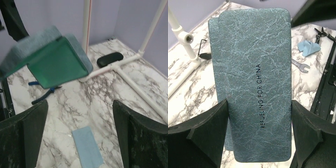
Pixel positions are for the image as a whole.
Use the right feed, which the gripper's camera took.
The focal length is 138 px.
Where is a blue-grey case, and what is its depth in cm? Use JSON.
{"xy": [255, 70], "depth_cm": 13.0}
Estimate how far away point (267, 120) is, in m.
0.14
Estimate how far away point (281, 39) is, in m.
0.12
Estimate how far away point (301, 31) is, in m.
0.73
